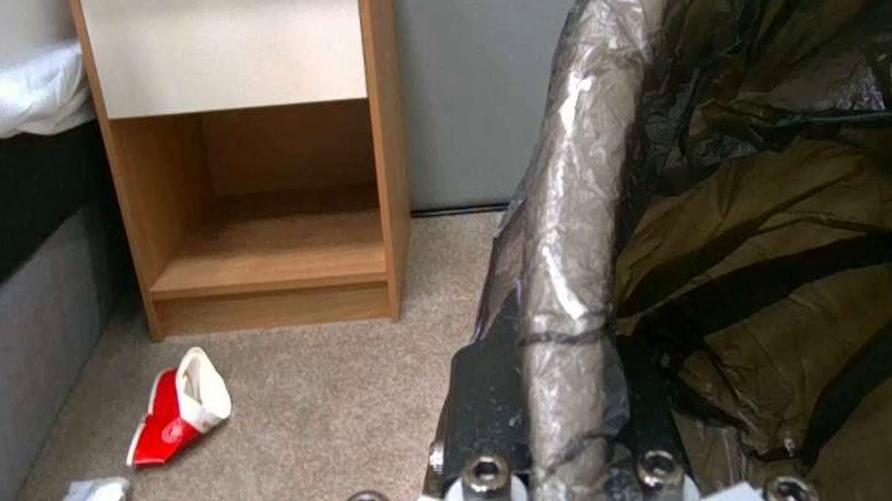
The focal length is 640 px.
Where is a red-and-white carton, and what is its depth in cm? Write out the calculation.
Location: (180, 409)
Opposite edges: (152, 388), (191, 443)
Size in pixels = √((191 - 152)² + (443 - 388)²) = 67 px
Actual size ≈ 9.2 cm
Depth = focal length × actual size / size in pixels = 640 × 9.2 / 67 = 87.9 cm
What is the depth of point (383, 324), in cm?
100.1
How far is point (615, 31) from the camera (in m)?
0.130
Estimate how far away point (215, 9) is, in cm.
81.1
